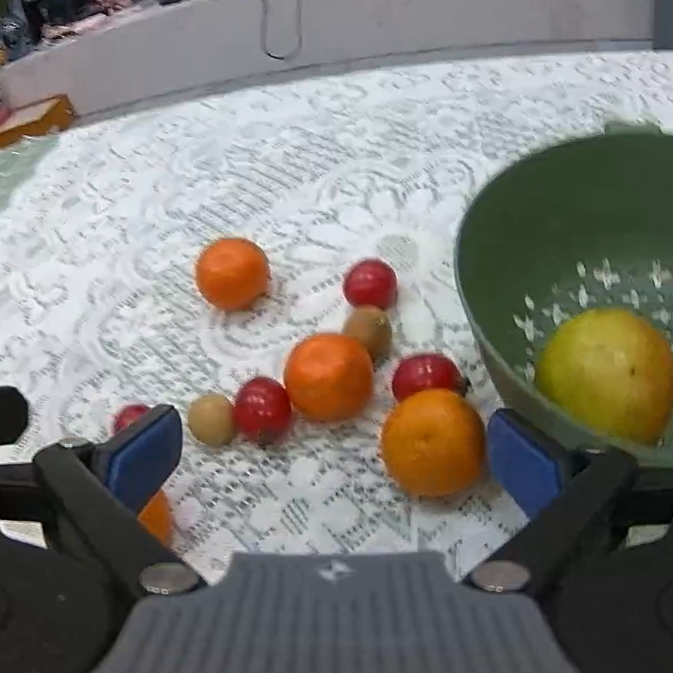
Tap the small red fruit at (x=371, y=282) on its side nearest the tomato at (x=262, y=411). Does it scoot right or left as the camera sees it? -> Right.
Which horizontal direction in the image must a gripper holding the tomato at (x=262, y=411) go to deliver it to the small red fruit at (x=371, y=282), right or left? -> Right.
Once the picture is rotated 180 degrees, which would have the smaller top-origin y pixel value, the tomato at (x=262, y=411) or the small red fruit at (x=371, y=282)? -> The tomato.
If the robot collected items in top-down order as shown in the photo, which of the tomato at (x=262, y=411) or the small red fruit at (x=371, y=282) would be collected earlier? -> The small red fruit.
